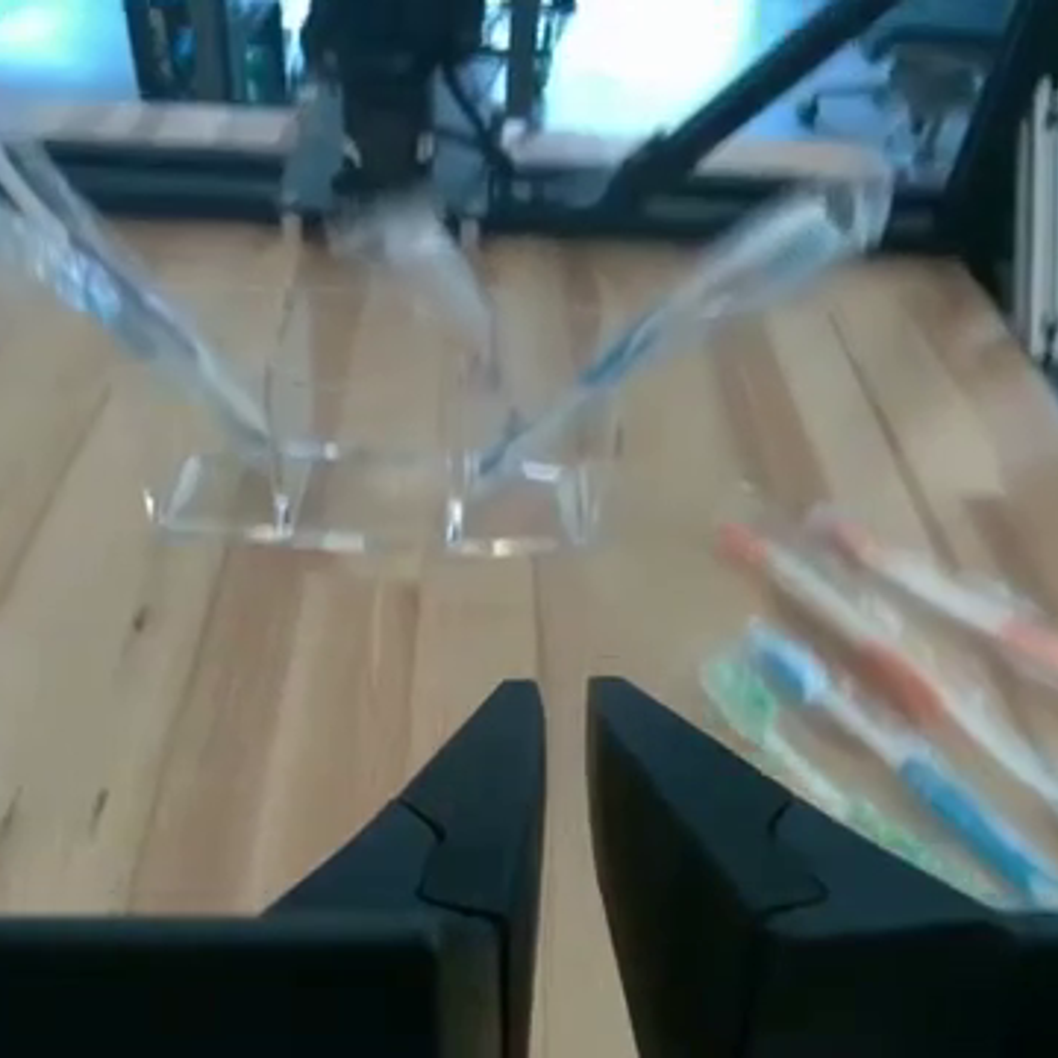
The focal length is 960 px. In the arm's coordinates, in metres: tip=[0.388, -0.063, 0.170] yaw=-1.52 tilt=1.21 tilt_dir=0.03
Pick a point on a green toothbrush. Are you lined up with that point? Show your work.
Green toothbrush: pixel (745, 700)
Going straight down, the gripper lands: below the picture
Error right in the picture ≈ 0.087 m
Error up in the picture ≈ 0.144 m
Picture right, in the arm's axes = (cos(yaw), sin(yaw)) = (cos(-1.52), sin(-1.52)) = (0.051, -0.999)
Picture up, in the arm's axes = (-sin(yaw), cos(yaw)) = (0.999, 0.051)
Move = error right * picture right + error up * picture up = 0.087 * (0.051, -0.999) + 0.144 * (0.999, 0.051) = (0.148, -0.080) m
New position = tip + move = (0.388, -0.063) + (0.148, -0.080) = (0.536, -0.143) m
Distance to move = sqrt(0.148^2 + (-0.080)^2) = 0.168 m
Lined up (within 0.02 m)? 0.168 >= 0.02, so no
